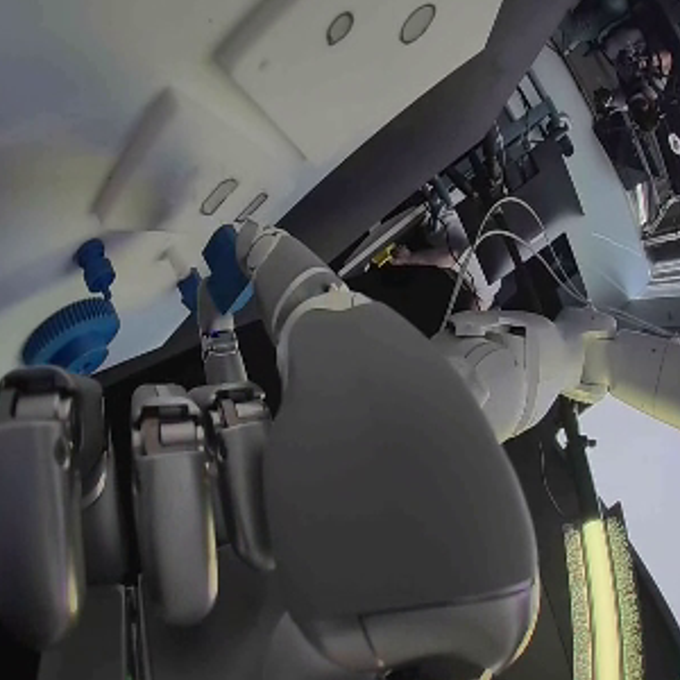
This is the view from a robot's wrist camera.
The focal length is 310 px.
Question: Between pixel <447, 141> and pixel <205, 51>, which is further from where the shot was taken?
Answer: pixel <447, 141>

Question: Distance from camera: which is greater, pixel <402, 28> or pixel <166, 273>?
Answer: pixel <166, 273>

Question: What's the depth of pixel <125, 232> in this frame in cm? Round it. Digits only.
Answer: 12

Question: Guess how far pixel <497, 100> is from the lens. I need it in cm. Round it. Digits only.
Answer: 36

Question: What's the distance to pixel <196, 96> from the camera position in cm? Round it. Digits only.
Answer: 9

Question: Judging from the image, how far is pixel <205, 51> from pixel <125, 232> in cm? Round it. Digits only.
Answer: 8

Question: What's the 3D distance pixel <196, 96> to pixel <497, 100> in cm? Round it. Digits only.
Answer: 44

